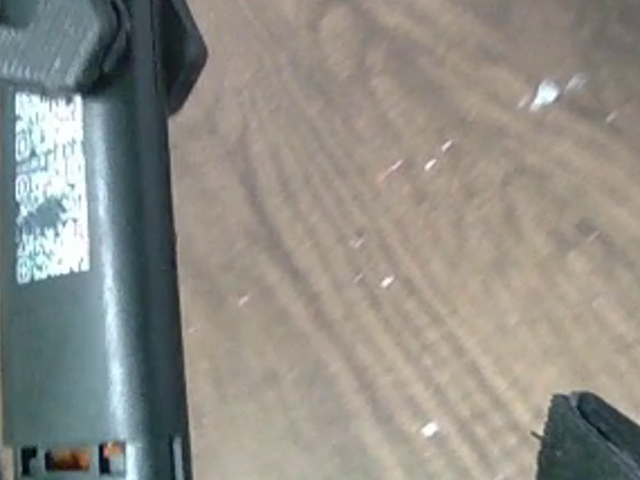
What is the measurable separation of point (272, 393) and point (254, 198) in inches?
4.03

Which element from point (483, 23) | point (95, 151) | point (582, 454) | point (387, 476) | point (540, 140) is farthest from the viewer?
point (483, 23)

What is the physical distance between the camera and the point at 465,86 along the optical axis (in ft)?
1.43

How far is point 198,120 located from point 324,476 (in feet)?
0.68

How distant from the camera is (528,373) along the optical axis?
0.38 m

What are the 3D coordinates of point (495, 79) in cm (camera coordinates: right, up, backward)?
(8.6, 8.0, -43.2)

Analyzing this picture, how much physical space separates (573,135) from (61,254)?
31.2 cm

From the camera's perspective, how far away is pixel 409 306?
0.41 metres

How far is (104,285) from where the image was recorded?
0.448 feet

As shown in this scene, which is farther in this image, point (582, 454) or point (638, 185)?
point (638, 185)

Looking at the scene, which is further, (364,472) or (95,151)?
(364,472)

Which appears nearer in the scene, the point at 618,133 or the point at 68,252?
the point at 68,252

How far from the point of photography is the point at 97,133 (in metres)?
0.14

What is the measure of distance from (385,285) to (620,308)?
0.10 meters

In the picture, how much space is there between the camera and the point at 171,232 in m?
0.14

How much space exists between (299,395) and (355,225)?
8.5 cm

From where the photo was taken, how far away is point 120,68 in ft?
0.46

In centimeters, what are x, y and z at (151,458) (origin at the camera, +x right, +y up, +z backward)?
(-2.5, -3.2, -13.3)

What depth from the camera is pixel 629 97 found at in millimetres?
403

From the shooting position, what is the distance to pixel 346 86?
0.46 meters

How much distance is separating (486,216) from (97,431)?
0.972 ft

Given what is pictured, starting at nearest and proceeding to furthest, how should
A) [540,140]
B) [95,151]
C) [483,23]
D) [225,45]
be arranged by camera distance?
[95,151], [540,140], [483,23], [225,45]

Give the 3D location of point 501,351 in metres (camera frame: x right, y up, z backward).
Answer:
(0.076, -0.045, -0.383)
